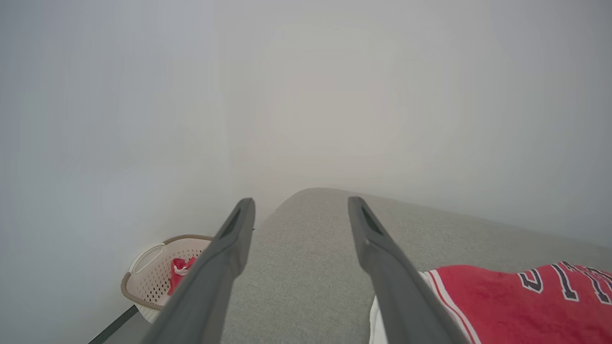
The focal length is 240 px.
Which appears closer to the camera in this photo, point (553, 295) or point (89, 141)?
point (553, 295)

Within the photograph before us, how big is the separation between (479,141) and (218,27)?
0.702m

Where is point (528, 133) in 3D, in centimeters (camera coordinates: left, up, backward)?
(-48.9, 7.2, -49.4)

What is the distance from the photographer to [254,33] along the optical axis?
581 millimetres

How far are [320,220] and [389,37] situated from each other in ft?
1.349

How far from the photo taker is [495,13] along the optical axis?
42.8 centimetres

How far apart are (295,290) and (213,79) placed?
0.632 metres

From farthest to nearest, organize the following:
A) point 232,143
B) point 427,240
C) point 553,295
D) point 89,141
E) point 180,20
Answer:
point 232,143 → point 180,20 → point 89,141 → point 427,240 → point 553,295

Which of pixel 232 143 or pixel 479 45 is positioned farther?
pixel 232 143

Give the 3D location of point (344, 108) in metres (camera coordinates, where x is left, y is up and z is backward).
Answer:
(-0.097, 0.146, -0.591)

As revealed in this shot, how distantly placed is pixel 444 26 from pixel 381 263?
55.9 cm

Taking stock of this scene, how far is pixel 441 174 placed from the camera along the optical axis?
0.587 metres

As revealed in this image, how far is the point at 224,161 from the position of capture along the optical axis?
809 millimetres

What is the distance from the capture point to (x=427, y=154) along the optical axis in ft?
1.895

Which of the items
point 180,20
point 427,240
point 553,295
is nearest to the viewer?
point 553,295

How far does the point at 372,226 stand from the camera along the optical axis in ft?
0.286

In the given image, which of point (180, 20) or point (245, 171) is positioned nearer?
point (180, 20)

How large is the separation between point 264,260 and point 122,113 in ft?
1.462

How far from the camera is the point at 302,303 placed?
0.932 feet

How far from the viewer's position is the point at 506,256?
0.313 meters

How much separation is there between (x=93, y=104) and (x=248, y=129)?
35.9 cm

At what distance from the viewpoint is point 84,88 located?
429 millimetres

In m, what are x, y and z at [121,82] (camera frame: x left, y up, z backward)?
(0.392, 0.177, -0.484)
